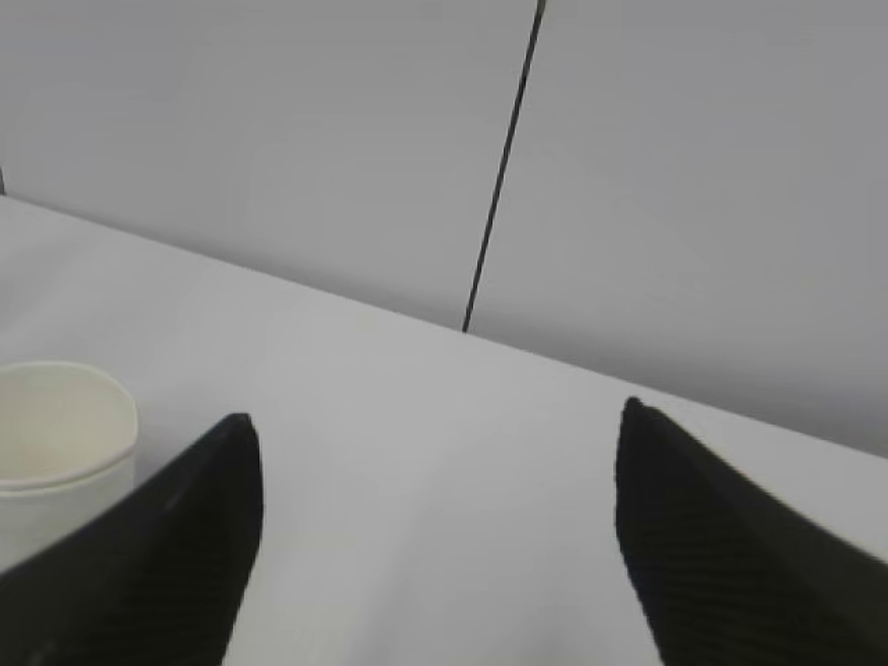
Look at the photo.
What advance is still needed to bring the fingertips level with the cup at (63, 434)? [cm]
~16.1 centimetres
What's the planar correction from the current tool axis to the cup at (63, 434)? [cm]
left 16.6 centimetres / down 10.6 centimetres
